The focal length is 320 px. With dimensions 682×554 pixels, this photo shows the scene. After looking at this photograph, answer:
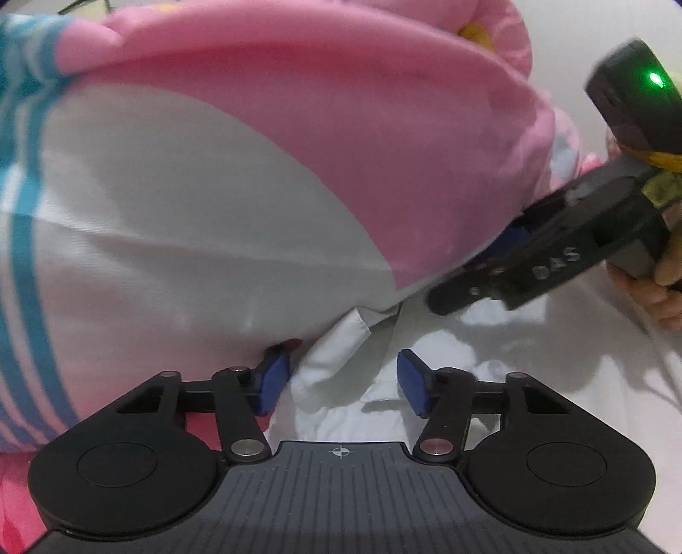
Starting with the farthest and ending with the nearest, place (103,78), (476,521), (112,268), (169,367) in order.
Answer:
(169,367) → (112,268) → (103,78) → (476,521)

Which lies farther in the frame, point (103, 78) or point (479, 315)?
point (479, 315)

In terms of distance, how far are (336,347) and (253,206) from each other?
0.077m

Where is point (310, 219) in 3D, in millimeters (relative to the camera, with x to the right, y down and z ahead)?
(-13, -26, 130)

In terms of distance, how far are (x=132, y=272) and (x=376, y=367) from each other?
13.5cm

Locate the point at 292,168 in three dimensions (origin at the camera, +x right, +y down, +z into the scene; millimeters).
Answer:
(-19, -44, 118)

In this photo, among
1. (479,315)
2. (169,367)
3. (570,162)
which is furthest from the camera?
(570,162)

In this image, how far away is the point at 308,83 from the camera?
104mm

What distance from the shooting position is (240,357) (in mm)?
148

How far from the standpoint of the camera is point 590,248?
0.091 m

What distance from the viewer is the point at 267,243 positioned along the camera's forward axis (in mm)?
126

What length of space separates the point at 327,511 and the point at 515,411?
0.054 meters

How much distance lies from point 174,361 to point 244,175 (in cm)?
8.9

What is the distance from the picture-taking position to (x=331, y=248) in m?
0.140

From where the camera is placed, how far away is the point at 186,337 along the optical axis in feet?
0.421

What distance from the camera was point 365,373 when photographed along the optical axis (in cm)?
17.6

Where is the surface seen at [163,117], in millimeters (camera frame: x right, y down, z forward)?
(-63, -58, 89)

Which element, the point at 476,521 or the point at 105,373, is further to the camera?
the point at 105,373

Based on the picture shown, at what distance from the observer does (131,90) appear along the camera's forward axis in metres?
0.079

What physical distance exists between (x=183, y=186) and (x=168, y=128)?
0.076 feet

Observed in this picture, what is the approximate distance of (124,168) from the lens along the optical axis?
3.57 inches

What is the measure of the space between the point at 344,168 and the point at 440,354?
11.7 cm

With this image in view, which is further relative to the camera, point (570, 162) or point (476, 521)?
point (570, 162)
